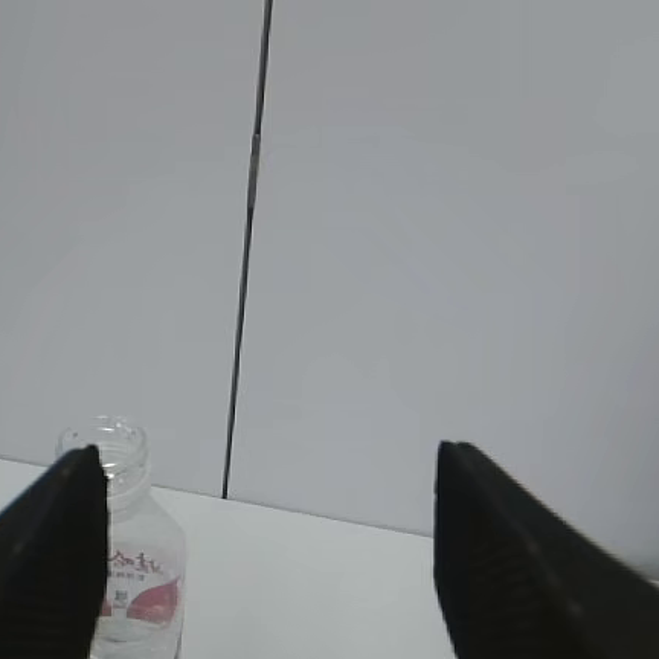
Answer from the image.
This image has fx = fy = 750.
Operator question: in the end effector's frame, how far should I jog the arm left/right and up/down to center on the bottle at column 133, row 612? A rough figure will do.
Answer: You'd move 5 centimetres to the left and 12 centimetres down.
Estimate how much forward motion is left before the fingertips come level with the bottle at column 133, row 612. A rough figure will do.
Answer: Around 10 centimetres to go.
